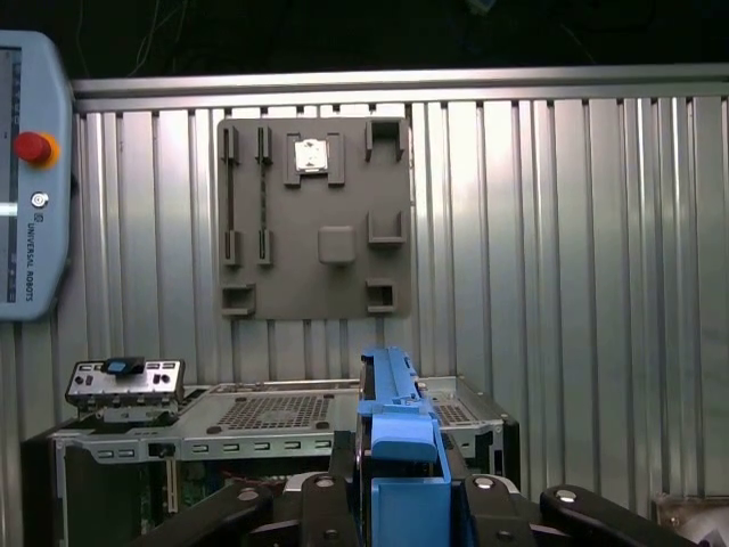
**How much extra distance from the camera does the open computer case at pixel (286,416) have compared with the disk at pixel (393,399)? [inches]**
8.5 inches

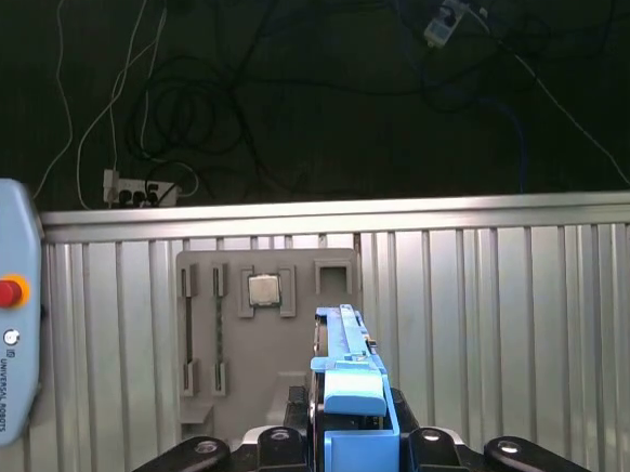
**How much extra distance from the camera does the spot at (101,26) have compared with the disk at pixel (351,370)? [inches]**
47.2 inches

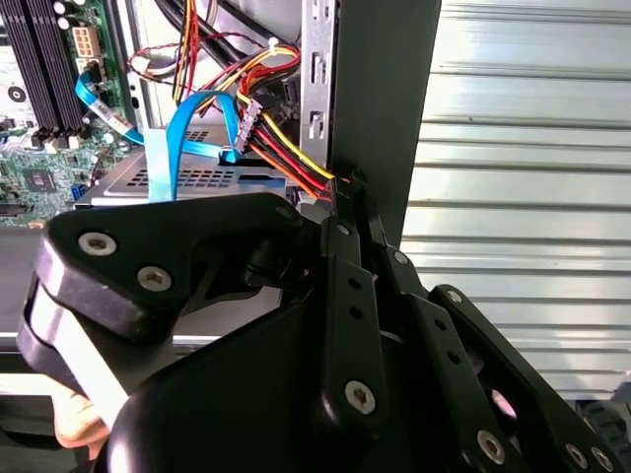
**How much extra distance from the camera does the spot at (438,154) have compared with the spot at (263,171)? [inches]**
4.3 inches

